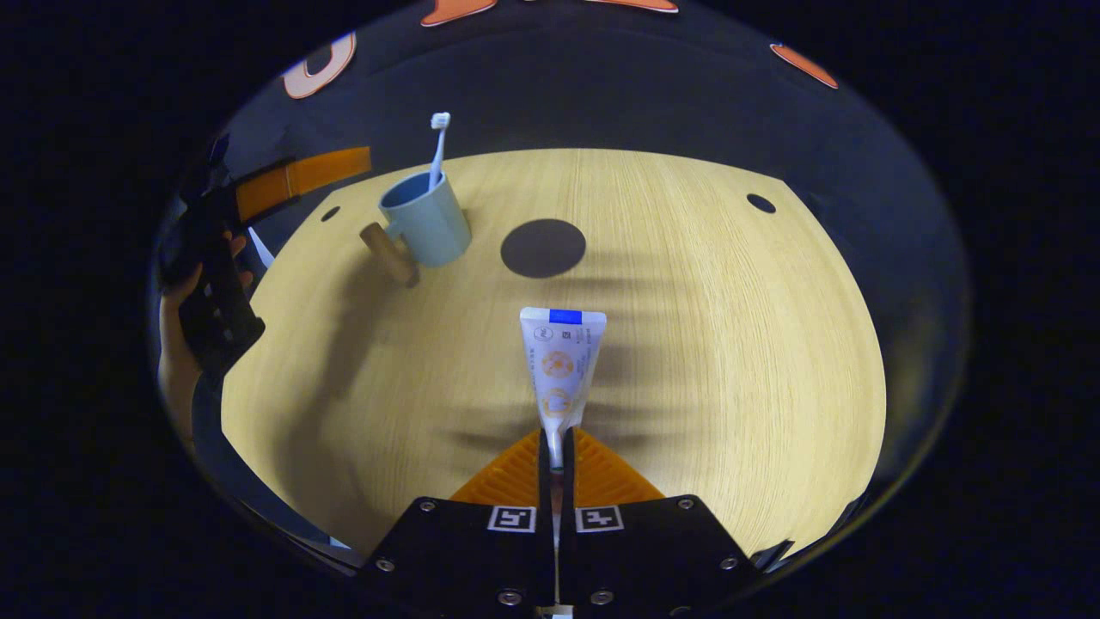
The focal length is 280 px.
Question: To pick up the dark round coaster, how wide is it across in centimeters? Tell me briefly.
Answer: 9.8 cm, roughly.

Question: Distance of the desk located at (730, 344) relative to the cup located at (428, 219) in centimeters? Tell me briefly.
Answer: Looks like 32.9 cm.

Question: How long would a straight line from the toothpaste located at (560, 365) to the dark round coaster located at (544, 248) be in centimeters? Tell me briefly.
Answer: Estimated: 20.3 cm.

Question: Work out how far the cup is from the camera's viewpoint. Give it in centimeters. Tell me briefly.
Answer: Approximately 24.8 cm.

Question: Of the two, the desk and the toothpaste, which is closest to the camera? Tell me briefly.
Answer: The toothpaste, I think.

